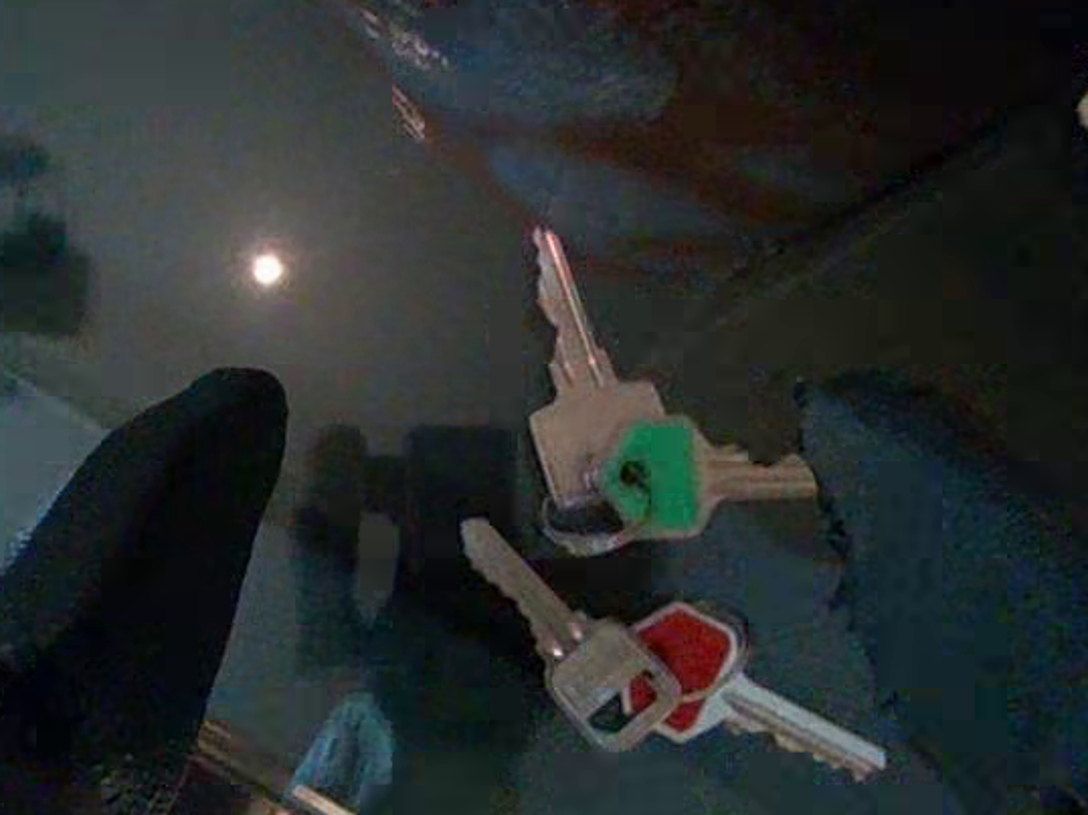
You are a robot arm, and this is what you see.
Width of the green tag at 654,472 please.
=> 1.6 cm
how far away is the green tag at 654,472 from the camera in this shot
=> 13.4 cm
